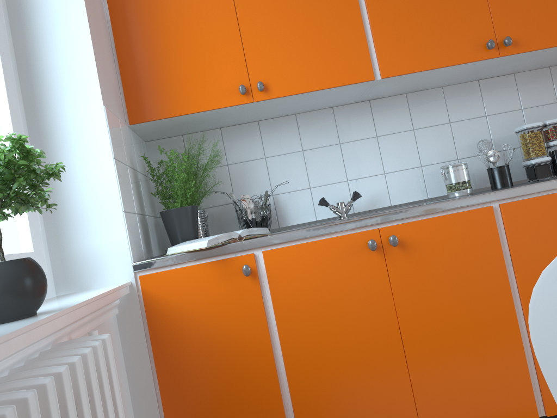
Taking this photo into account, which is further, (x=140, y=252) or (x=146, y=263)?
(x=140, y=252)

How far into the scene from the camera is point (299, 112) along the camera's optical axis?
2.36m

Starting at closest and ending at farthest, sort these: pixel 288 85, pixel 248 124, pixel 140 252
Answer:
1. pixel 140 252
2. pixel 288 85
3. pixel 248 124

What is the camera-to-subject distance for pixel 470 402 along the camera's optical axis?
5.40 feet

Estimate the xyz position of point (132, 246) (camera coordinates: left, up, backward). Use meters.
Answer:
(0.45, -0.15, -1.67)

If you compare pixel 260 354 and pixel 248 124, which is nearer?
pixel 260 354

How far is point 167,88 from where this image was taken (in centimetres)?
198

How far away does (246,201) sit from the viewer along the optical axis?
2287mm

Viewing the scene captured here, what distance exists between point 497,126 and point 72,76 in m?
1.97

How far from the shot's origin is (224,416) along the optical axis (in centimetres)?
161

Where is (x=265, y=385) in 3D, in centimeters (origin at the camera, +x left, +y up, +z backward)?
(0, -61, -162)

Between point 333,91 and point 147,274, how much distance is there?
1.10 metres

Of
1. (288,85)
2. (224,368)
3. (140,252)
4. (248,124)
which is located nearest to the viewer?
(224,368)

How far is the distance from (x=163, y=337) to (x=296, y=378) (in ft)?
1.54

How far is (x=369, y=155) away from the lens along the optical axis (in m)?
2.36

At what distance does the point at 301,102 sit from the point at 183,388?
1.28 metres

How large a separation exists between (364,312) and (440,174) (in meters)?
1.03

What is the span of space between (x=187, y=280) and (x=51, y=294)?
1.45ft

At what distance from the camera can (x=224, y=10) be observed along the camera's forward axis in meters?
2.01

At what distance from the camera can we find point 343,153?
7.74 ft

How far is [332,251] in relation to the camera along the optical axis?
166 cm

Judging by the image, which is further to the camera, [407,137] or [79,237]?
[407,137]

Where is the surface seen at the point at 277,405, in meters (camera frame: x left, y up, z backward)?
(-0.04, -0.68, -1.62)
